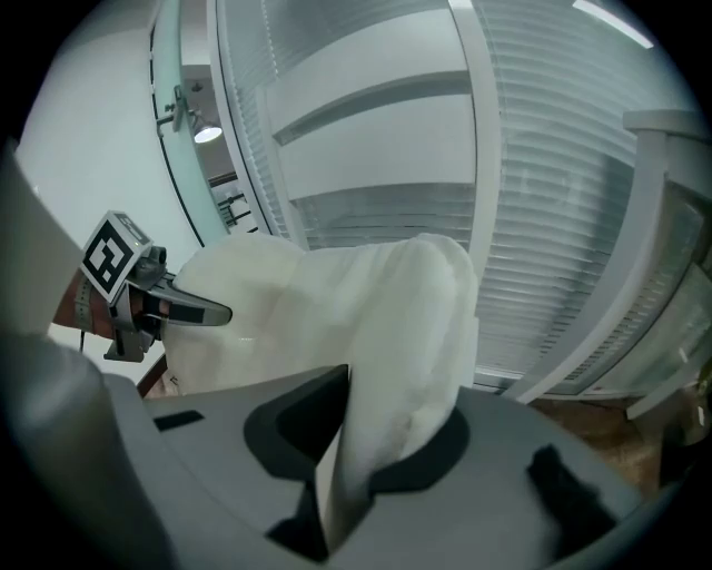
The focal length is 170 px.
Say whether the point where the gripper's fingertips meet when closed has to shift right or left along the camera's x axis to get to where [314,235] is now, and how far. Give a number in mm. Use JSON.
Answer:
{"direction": "left", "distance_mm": 100}

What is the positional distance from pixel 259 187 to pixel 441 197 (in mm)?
444

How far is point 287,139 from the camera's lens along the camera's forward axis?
0.230 metres

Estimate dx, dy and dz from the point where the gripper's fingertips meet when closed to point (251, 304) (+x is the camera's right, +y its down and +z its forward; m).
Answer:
(-0.128, -0.025, 0.088)

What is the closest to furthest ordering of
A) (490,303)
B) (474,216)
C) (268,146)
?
1. (474,216)
2. (268,146)
3. (490,303)

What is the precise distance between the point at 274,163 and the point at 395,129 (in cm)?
23.8

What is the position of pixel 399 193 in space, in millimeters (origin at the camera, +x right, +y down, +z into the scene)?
(74, -153, 263)

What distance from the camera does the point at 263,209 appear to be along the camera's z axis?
0.422m

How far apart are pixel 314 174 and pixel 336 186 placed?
4.9 centimetres

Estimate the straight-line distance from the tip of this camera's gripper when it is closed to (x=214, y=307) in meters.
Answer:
0.178

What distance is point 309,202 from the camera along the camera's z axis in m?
0.347

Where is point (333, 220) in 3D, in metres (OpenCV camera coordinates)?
(-0.053, -0.138, 0.361)

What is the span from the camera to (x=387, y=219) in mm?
304

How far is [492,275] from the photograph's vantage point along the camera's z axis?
0.871ft

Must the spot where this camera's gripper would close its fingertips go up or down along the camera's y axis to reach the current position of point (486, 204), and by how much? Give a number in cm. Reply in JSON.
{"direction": "up", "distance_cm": 13.9}

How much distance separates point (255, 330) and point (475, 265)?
0.293 meters

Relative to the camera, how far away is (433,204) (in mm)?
249

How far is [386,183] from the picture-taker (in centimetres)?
20.1

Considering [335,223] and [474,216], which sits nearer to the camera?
[474,216]

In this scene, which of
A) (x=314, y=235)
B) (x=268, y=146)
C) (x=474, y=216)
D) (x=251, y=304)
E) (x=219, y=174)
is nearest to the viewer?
(x=474, y=216)

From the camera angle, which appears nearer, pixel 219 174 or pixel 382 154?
pixel 382 154

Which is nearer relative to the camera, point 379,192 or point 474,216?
point 474,216

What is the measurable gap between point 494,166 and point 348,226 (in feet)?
0.915

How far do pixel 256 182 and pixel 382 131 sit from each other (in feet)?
1.243

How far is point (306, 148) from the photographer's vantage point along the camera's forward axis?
22.5cm

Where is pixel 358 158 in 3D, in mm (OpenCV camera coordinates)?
(3, -170, 200)

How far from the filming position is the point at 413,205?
26.6cm
